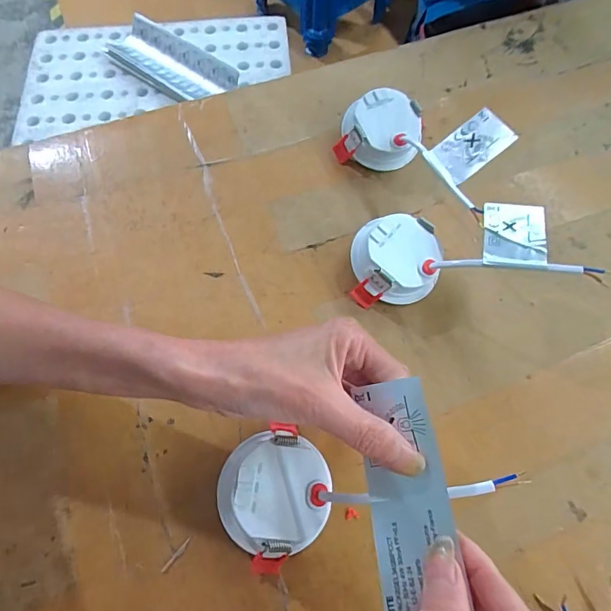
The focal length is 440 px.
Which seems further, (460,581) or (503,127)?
(503,127)

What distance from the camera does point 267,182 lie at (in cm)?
38.8

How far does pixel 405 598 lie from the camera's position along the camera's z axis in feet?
0.67

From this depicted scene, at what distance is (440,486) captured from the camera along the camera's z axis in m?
0.22

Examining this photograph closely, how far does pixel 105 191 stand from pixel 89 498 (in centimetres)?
24.8

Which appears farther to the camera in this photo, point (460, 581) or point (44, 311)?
point (44, 311)

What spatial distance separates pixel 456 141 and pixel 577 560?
0.30m

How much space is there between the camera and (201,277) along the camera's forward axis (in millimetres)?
354

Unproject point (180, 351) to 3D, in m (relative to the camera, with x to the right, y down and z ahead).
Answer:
(-0.066, 0.024, 0.232)

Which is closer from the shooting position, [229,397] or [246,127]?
[229,397]

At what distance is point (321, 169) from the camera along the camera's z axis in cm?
39.9

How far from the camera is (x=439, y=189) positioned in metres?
0.39

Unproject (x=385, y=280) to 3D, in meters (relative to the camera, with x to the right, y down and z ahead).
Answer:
(0.059, -0.018, 0.323)

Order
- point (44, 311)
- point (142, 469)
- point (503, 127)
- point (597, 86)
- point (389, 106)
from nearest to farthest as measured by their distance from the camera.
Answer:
point (44, 311) → point (142, 469) → point (503, 127) → point (389, 106) → point (597, 86)

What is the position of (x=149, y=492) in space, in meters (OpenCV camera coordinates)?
(-0.102, 0.123, 0.286)

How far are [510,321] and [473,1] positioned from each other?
617mm

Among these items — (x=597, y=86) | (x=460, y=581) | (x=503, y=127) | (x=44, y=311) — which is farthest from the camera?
(x=597, y=86)

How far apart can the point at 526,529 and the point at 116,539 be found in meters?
0.26

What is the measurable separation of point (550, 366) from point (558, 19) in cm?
39.8

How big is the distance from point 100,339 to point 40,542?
143 millimetres

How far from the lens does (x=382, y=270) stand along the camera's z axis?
320 millimetres

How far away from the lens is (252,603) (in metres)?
0.26

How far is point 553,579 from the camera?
0.880 ft
